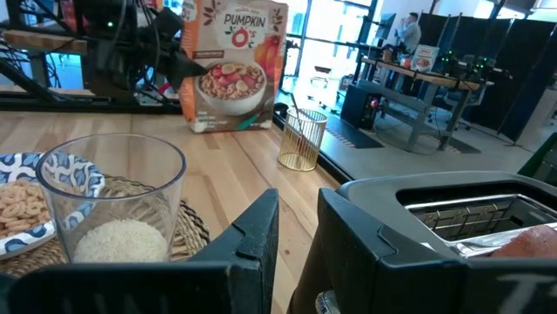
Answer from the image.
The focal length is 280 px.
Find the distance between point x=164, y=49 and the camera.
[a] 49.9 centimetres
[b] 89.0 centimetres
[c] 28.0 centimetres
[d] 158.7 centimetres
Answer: [a]
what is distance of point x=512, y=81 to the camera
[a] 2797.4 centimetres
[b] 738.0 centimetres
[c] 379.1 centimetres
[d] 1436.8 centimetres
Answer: [c]
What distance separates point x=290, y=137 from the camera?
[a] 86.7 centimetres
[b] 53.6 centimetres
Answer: [b]
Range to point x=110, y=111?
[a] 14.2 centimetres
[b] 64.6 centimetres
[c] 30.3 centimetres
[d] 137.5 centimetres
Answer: [b]
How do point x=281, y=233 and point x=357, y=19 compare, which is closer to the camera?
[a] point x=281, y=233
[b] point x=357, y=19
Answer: [a]
